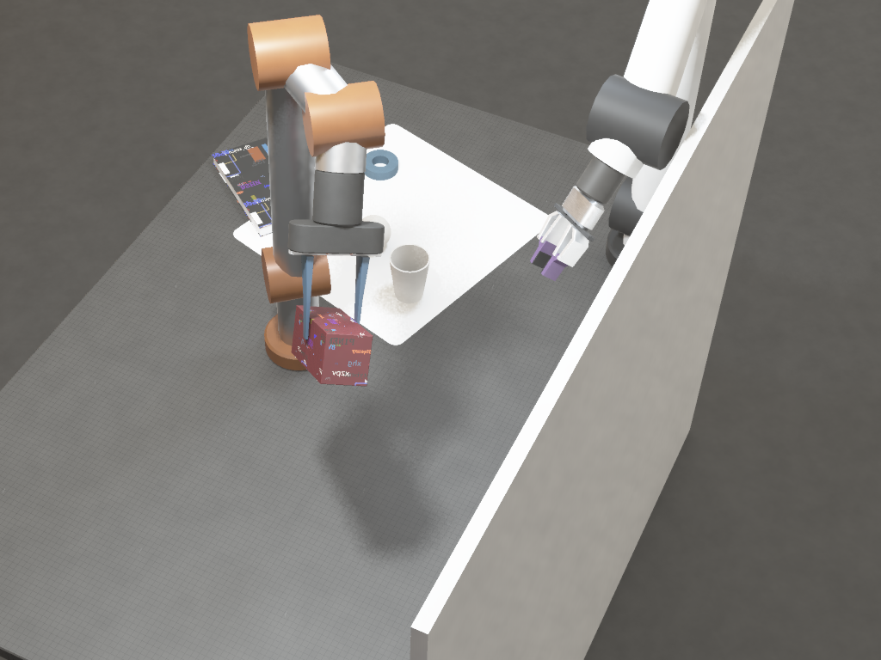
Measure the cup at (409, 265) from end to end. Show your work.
Real span: about 10.4 cm
Edges: (409, 243), (409, 302)
Span in the image = 302 - 243 = 59 px
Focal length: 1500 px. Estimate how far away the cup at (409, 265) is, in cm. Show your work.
Depth = focal length * real span / span in the image = 1500 * 10.4 / 59 = 264.4 cm
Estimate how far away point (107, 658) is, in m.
2.138
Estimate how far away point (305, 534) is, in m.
2.292
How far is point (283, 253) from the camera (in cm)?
233.7
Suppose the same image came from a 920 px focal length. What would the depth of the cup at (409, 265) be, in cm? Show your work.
Depth = focal length * real span / span in the image = 920 * 10.4 / 59 = 162.2 cm
